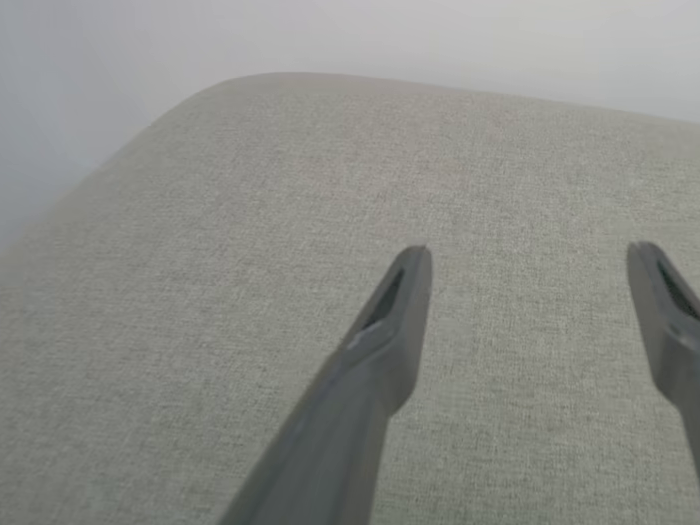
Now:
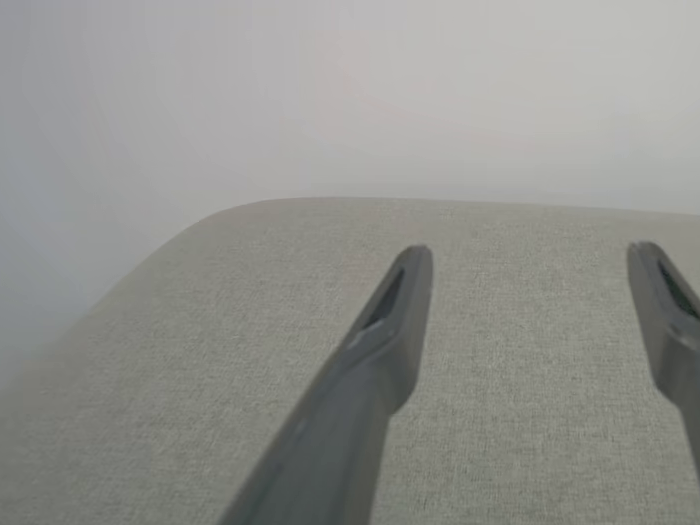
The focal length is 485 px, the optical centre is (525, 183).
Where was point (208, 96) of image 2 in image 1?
out of view
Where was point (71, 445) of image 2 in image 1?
[92, 293]
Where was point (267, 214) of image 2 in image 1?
[280, 85]
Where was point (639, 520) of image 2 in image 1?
[657, 400]
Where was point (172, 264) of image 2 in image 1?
[183, 127]
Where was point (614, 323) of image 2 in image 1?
[639, 221]
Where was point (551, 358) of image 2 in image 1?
[575, 248]
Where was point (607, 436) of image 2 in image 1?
[629, 323]
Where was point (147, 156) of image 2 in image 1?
[148, 17]
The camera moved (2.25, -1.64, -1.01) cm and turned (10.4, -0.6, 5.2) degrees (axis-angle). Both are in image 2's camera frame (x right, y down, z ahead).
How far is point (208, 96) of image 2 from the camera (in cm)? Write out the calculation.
Match in image 1: out of view, so can't triangulate
Depth ≈ 54.5 cm
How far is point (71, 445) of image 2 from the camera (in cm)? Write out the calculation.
Match in image 1: (92, 293)
Lens distortion: too large to triangulate
Depth ≈ 23.1 cm
